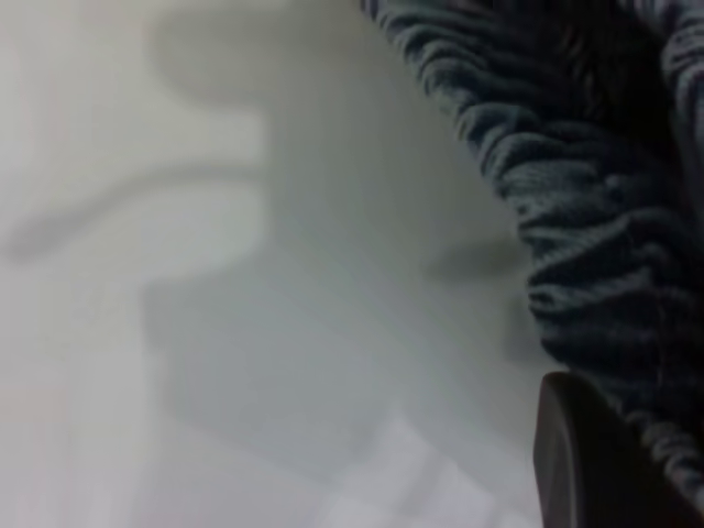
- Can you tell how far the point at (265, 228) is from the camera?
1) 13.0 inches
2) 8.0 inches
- 2)
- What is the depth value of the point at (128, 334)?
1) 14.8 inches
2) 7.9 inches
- 2)
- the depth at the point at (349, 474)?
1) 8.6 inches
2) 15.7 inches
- 1)
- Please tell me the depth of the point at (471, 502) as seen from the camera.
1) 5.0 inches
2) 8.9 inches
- 2)
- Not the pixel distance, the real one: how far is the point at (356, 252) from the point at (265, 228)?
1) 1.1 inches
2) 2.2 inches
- 1)
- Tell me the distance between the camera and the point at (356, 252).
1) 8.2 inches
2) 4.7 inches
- 1)
